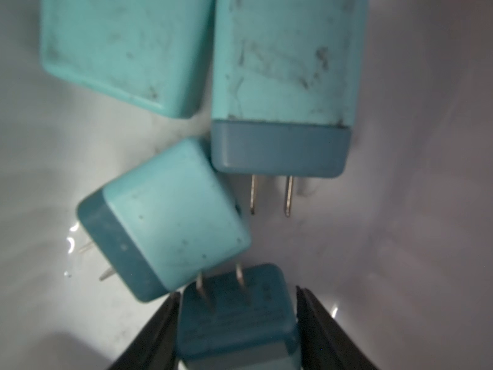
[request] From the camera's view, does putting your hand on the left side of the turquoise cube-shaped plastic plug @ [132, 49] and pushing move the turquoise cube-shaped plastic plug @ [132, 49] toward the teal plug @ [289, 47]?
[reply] yes
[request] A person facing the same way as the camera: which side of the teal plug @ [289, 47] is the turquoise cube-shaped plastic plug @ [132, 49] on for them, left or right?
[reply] left
